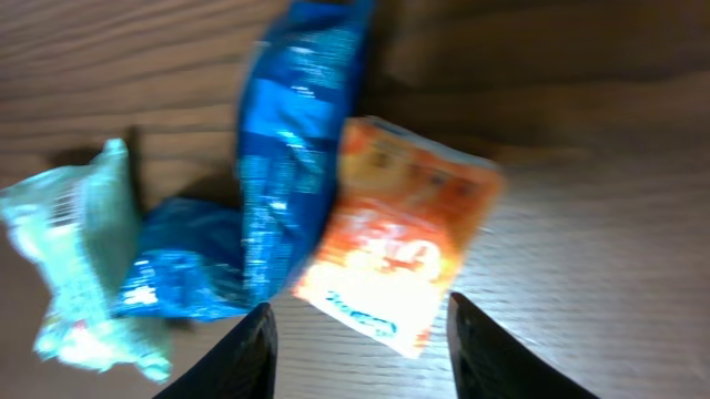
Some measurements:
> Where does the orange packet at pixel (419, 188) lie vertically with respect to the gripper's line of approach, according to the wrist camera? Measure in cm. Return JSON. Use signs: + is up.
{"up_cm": 3.0}
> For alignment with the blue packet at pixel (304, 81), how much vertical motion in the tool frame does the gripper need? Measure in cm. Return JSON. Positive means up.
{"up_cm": 5.8}
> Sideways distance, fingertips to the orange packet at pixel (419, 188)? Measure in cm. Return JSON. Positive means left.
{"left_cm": -2.0}
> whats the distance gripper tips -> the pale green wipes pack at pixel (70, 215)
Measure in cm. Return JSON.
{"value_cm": 14.5}
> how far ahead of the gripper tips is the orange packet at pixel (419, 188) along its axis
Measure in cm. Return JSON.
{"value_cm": 2.6}
